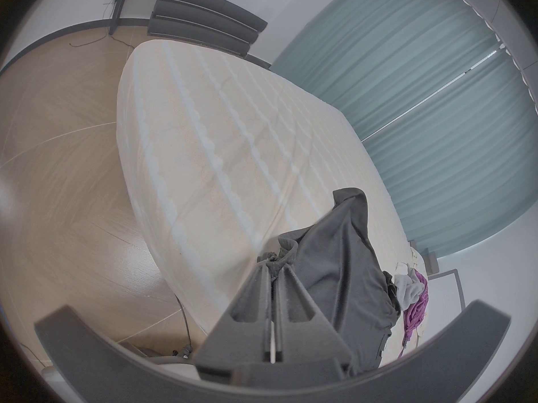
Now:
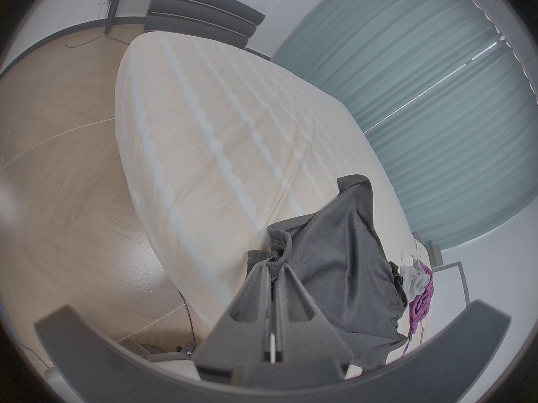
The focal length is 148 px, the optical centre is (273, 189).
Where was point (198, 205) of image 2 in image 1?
[199, 221]
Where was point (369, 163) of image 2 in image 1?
[366, 173]
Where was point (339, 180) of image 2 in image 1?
[334, 193]
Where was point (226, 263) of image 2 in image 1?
[225, 276]
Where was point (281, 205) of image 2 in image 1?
[277, 220]
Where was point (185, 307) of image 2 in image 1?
[182, 312]
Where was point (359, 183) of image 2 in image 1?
[354, 196]
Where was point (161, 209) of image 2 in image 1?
[164, 224]
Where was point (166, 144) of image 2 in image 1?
[169, 161]
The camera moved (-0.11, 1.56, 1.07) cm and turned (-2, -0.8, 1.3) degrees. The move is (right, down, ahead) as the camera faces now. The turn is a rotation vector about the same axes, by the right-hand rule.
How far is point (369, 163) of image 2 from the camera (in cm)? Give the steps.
Match in image 1: (366, 173)
Lens distortion: too large to triangulate
Depth by eye ≈ 72.1 cm
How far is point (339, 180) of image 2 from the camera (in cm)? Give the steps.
Match in image 1: (334, 193)
Lens distortion: small
With the camera's turn undone = (334, 193) rotated by (2, 0.8, -1.3) degrees = (336, 186)
Parallax in y = 186 − 180 = 6 px, too small to triangulate
Depth by eye ≈ 34.0 cm
